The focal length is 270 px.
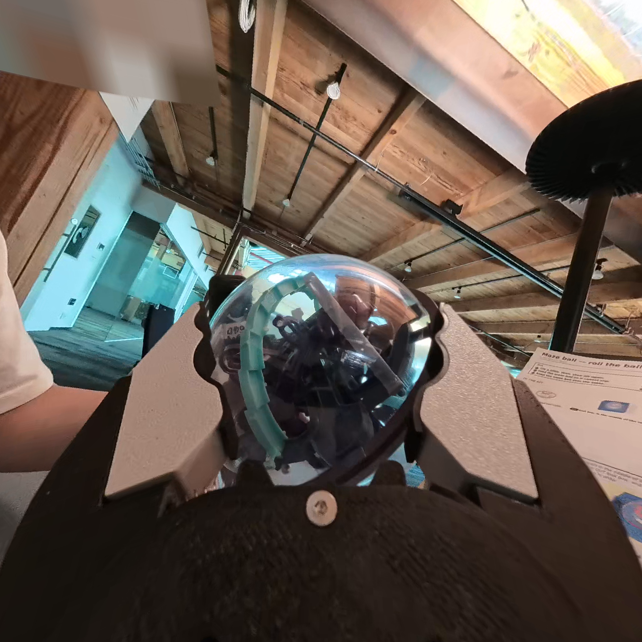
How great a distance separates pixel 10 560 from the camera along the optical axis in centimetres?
4.6

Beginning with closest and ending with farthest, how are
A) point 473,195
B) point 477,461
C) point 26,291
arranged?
point 477,461 < point 26,291 < point 473,195

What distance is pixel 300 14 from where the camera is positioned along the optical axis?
209.2cm

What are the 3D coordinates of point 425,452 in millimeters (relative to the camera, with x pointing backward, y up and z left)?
(-70, -34, -27)

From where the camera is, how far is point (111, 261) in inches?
196.09

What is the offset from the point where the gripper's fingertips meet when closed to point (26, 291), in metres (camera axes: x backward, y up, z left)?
(-0.607, 0.068, 0.831)

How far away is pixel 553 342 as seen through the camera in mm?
712

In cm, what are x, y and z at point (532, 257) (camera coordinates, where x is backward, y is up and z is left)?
(-348.1, 81.9, -272.9)

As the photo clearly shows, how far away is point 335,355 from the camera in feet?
0.450

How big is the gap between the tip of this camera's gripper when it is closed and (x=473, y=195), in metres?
3.618

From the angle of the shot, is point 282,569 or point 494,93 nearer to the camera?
point 282,569

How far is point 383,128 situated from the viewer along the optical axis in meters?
2.678

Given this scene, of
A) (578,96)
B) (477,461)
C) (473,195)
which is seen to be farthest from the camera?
(473,195)

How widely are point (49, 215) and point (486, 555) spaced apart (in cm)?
106.4

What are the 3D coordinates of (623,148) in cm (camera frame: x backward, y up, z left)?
(-73.9, 47.3, -82.9)

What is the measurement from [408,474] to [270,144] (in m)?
4.197

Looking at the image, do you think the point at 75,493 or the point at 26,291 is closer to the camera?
the point at 75,493

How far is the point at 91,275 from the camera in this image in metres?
4.695

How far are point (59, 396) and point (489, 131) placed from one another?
1.909 meters

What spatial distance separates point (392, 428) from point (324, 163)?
403.3cm

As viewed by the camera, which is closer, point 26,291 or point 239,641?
point 239,641

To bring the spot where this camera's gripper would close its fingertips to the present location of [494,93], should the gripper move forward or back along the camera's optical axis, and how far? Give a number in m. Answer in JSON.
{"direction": "forward", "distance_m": 1.450}

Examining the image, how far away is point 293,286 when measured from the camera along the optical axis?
0.150 m

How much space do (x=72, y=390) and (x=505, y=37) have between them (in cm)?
224.5

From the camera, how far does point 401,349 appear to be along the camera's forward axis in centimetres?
13.5

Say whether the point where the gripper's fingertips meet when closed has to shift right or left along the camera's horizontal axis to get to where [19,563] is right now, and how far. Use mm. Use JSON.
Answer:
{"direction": "left", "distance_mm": 51}

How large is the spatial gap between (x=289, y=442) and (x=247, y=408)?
2.6cm
